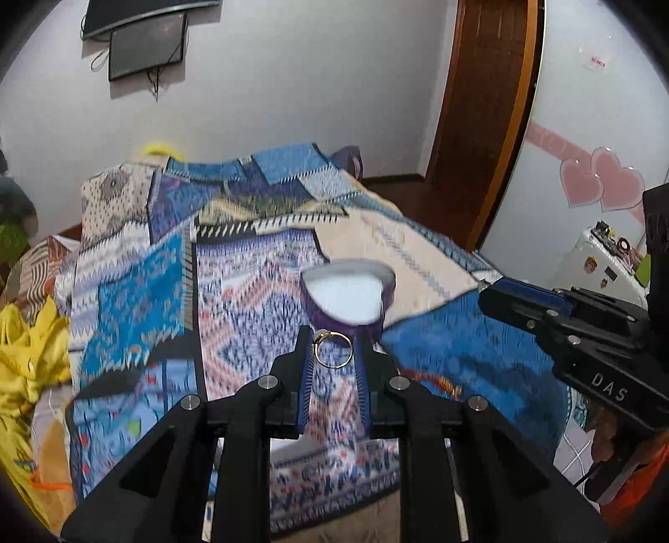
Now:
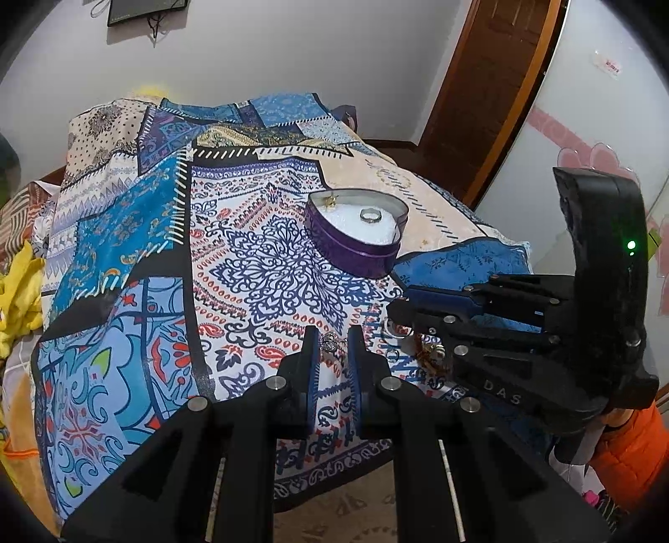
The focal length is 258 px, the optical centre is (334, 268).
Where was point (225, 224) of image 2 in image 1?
[228, 304]
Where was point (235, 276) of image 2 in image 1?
[239, 356]
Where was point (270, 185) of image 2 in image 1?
[268, 261]
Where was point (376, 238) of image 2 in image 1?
[362, 312]
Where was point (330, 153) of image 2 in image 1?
[326, 218]
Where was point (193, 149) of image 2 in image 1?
[196, 228]
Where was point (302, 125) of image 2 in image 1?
[303, 179]
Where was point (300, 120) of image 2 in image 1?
[302, 173]
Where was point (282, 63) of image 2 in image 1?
[282, 110]
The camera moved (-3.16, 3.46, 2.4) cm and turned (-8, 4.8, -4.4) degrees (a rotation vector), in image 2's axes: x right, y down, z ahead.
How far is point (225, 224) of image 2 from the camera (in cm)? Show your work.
Same point in image 1: (228, 304)
Lens distortion: too large to triangulate
Depth ~ 21.7 cm
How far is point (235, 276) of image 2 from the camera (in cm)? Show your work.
Same point in image 1: (239, 356)
Lens distortion: too large to triangulate
Depth ~ 18.3 cm
